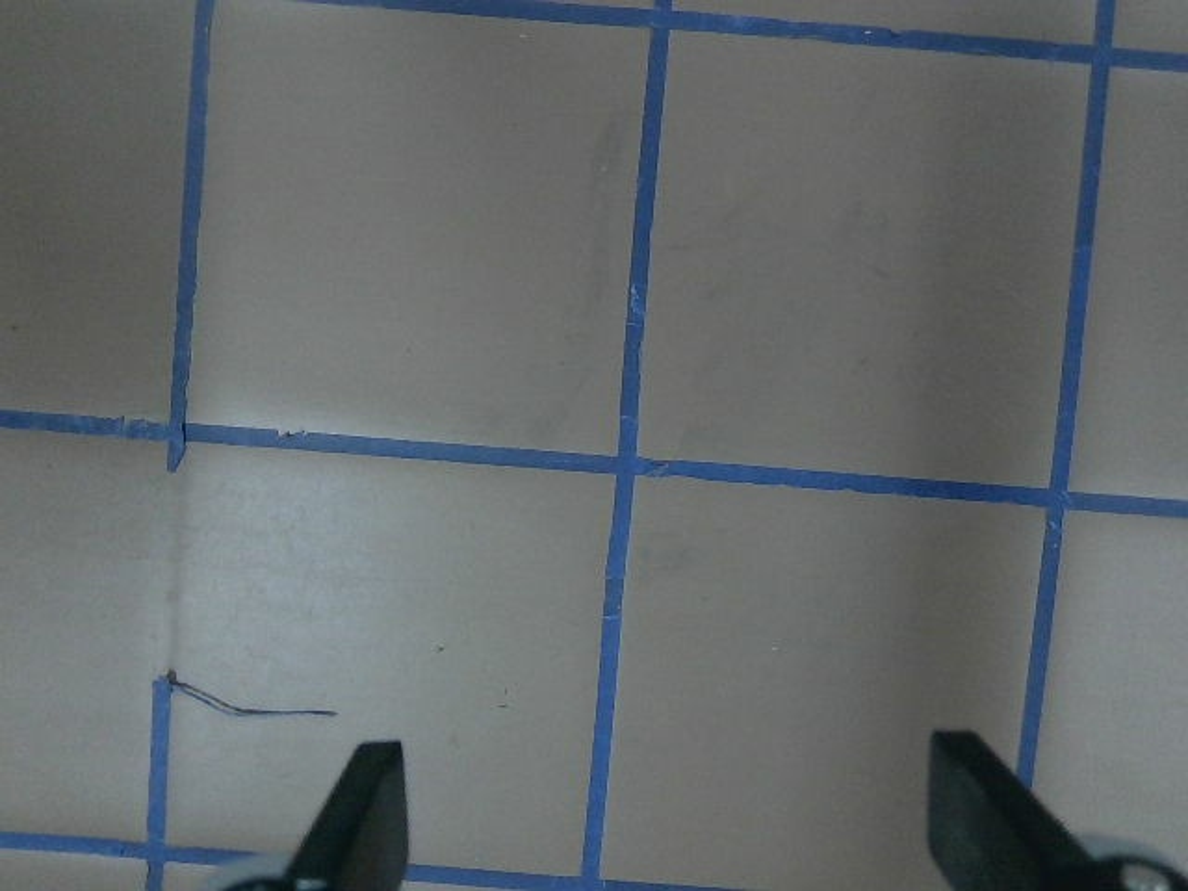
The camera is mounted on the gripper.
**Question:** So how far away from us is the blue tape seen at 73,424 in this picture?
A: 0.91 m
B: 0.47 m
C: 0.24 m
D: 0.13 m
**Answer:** B

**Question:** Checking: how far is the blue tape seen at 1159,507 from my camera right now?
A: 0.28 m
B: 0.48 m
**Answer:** B

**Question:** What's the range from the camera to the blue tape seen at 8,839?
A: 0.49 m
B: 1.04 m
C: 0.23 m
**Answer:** A

